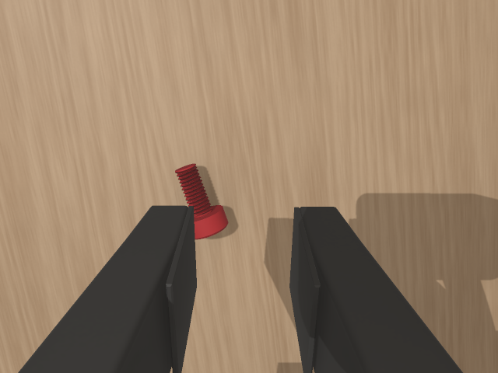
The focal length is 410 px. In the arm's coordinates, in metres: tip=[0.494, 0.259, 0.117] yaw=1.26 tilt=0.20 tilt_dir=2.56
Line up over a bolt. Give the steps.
Bolt: at (198, 198)
Going straight down, the gripper lands at: (234, 181)
Error right in the image: about -0.015 m
Error up in the image: about -0.005 m
Image right, in the arm's axes = (cos(yaw), sin(yaw)) = (cos(1.26), sin(1.26)) = (0.306, 0.952)
Image up, in the arm's axes = (-sin(yaw), cos(yaw)) = (-0.952, 0.306)
Move = error right * image right + error up * image up = -0.015 * (0.306, 0.952) + (-0.005) * (-0.952, 0.306) = (0.000, -0.016) m
New position = tip + move = (0.494, 0.259) + (0.000, -0.016) = (0.494, 0.243) m
Length of the move = sqrt(0.000^2 + (-0.016)^2) = 0.016 m
Already lined up (within 0.02 m)? 0.016 < 0.02, so yes
